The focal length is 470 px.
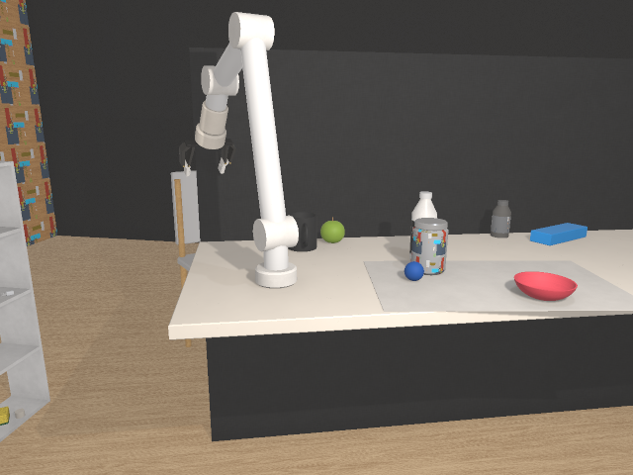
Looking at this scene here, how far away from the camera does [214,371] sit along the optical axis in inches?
62.09

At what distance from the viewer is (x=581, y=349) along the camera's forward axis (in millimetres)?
1764

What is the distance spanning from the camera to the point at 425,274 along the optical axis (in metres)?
1.074

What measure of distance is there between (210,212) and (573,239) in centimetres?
108.4

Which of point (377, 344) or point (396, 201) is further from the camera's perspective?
point (377, 344)

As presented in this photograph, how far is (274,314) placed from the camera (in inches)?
34.02

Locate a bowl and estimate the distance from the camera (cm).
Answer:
[545,284], 98.8 cm

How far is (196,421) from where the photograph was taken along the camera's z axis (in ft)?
5.750

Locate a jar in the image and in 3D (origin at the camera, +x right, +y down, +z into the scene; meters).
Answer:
(430,244), at (0.254, 0.017, 1.050)

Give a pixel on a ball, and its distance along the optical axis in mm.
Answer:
(413, 271), 1013 mm

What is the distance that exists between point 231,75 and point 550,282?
2.761 feet

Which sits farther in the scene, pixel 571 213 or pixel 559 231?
pixel 571 213

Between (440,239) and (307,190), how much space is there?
1.765ft

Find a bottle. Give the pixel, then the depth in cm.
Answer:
(500, 220), 139.5 cm

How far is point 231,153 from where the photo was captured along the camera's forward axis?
4.438ft

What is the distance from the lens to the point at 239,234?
4.825 feet

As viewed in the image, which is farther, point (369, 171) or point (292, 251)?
point (369, 171)

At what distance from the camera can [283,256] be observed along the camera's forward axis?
995 mm

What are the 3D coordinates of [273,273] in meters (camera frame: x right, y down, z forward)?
(-0.089, 0.075, 0.980)

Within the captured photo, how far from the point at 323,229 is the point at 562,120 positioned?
87.6 cm

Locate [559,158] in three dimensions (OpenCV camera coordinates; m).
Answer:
(0.801, -0.259, 1.557)
